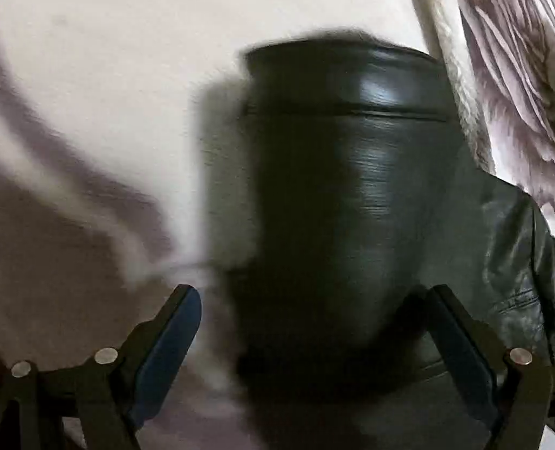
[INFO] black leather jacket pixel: (362, 219)
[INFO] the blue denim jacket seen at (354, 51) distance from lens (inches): not in this picture
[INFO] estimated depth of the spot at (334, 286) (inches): 4.4
